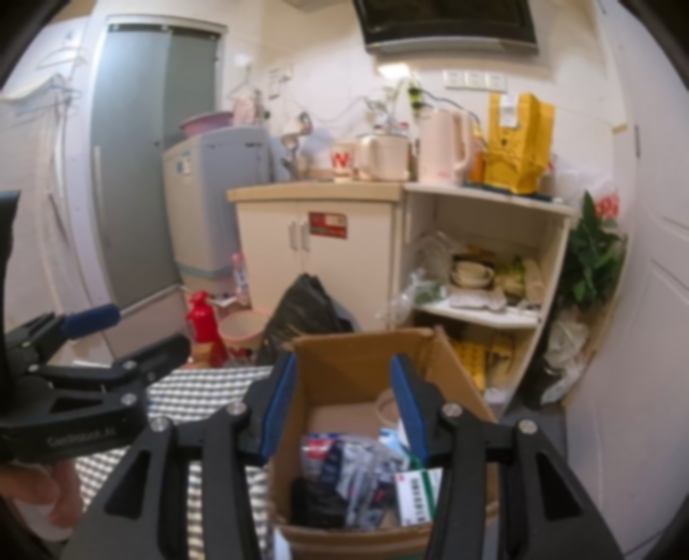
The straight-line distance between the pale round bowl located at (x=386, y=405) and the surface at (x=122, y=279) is 1457 mm.
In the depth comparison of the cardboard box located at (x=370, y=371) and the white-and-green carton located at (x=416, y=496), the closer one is the white-and-green carton.
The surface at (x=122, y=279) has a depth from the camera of 1076 mm.
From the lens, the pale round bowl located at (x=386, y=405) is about 422 mm away.
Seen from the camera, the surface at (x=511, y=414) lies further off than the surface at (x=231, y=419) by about 778 mm.
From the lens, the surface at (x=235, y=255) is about 1079 mm away.
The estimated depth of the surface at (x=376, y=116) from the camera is 980 mm.
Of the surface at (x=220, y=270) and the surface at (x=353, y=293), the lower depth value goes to the surface at (x=353, y=293).
